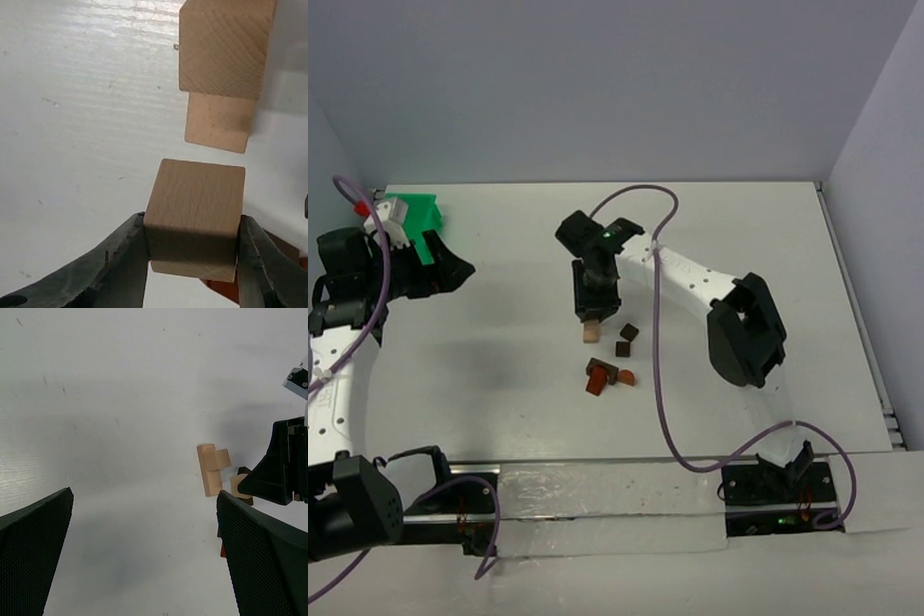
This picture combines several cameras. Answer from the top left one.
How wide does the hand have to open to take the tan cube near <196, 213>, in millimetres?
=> 30 mm wide.
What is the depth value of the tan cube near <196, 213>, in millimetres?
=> It's roughly 135 mm from the lens.
